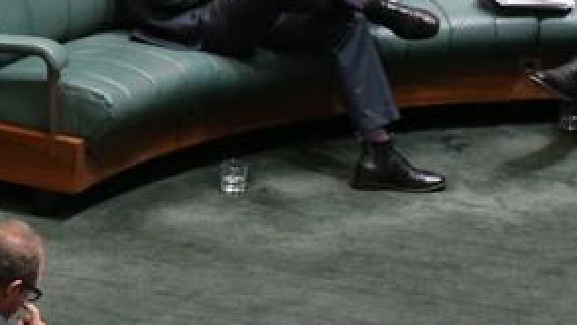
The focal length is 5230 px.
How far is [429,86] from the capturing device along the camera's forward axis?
17.0 meters

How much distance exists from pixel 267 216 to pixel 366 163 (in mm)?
664

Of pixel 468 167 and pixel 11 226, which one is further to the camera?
pixel 468 167

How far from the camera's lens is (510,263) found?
14702mm

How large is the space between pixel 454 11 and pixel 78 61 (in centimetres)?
189

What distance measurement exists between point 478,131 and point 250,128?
3.39 ft

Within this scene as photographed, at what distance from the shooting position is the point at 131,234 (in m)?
14.9

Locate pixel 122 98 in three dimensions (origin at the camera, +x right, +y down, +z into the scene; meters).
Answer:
(-0.48, -0.18, 15.02)

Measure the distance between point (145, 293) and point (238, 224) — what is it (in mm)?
1185

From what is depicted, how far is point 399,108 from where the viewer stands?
16.9 m

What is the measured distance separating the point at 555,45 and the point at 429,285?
2866mm

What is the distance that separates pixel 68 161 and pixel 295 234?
690mm

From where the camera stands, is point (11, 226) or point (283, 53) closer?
point (11, 226)

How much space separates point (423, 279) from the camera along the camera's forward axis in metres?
14.4

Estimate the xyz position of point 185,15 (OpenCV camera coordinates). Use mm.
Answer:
(-314, -450, 15990)

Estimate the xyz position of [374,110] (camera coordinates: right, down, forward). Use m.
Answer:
(0.26, -0.16, 16.00)

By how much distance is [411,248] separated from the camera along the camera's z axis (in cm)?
1488

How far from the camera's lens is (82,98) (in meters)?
15.0

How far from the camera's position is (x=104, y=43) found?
15967 millimetres

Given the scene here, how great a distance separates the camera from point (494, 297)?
14.2 metres
